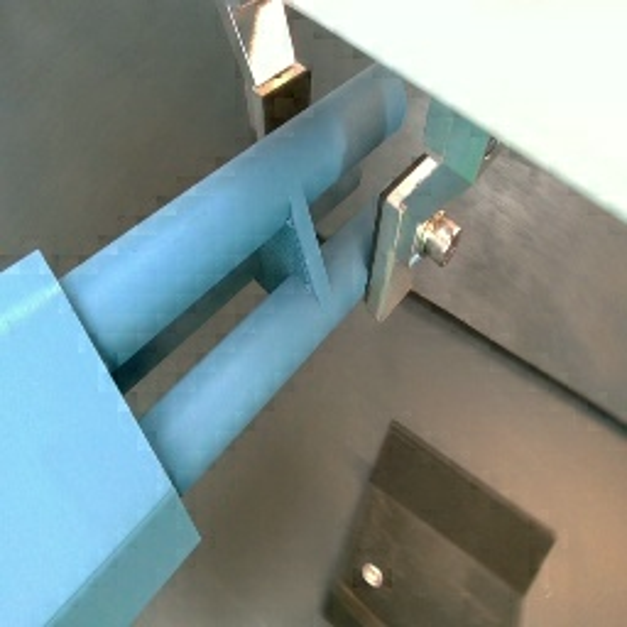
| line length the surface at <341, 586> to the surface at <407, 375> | 17.2 cm |
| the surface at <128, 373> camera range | 12.1 cm |
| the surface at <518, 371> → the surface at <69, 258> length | 38.8 cm |
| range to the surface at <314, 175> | 12.7 cm |
